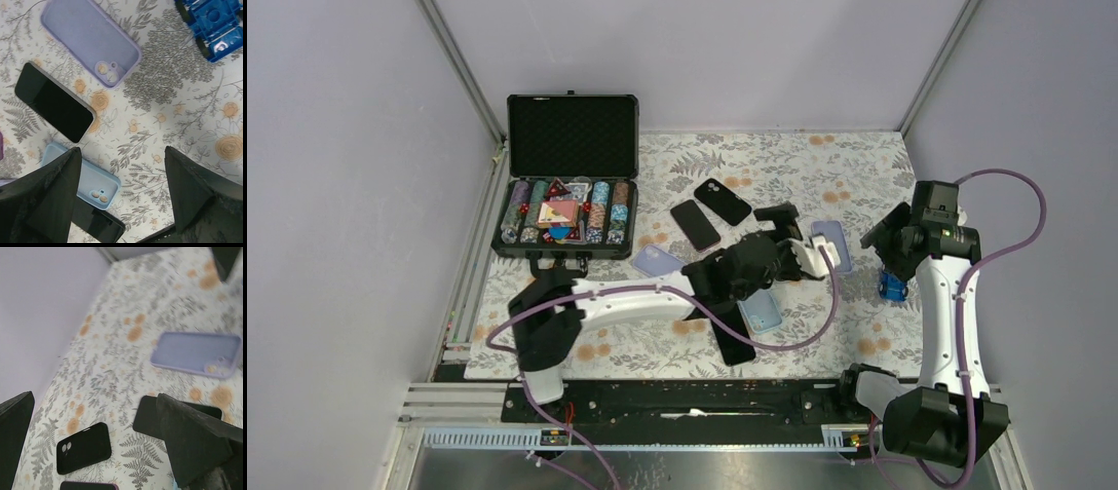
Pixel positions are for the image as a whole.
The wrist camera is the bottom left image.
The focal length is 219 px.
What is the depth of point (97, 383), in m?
0.527
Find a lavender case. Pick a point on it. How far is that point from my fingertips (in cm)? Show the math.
Where the fingertips would meet: at (91, 398), depth ≈ 14.9 cm
Lavender case: at (197, 353), depth ≈ 38.1 cm
Forward = object depth − fingertip depth = 38.1 − 14.9 = 23.2 cm
Right of the fingertips ≈ 18.2 cm
Down from the fingertips ≈ -4.9 cm
Straight-line distance = √(forward² + right² + down²) = √(23.2² + 18.2² + (-4.9)²) = 29.9 cm
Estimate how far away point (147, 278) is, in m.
0.558
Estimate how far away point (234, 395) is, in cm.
31.5
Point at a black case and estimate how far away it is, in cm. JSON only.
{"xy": [83, 448], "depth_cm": 46.5}
